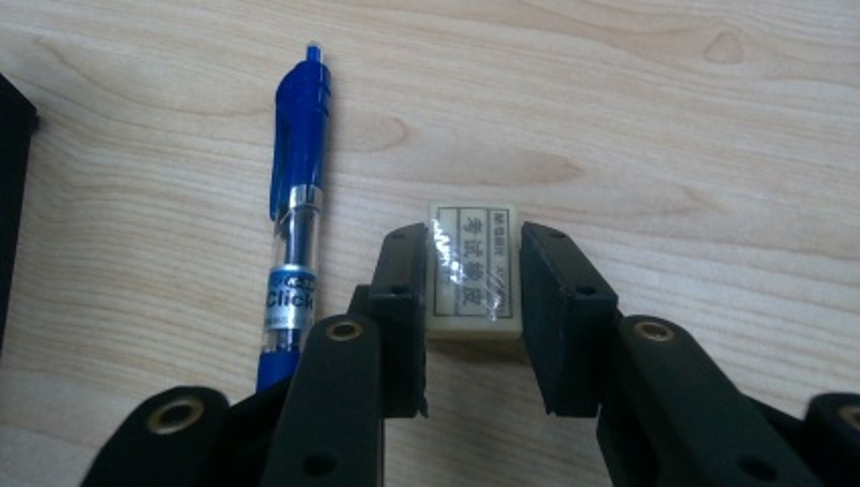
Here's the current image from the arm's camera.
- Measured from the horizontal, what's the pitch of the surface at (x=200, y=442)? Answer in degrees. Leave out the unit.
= 49
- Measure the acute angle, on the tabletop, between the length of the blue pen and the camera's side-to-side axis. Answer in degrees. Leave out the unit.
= 87
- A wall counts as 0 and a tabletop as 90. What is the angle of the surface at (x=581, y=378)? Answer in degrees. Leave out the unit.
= 48
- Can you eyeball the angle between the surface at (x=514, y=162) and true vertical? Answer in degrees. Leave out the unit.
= 90
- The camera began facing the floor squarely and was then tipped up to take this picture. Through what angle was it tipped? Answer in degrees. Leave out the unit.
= 23
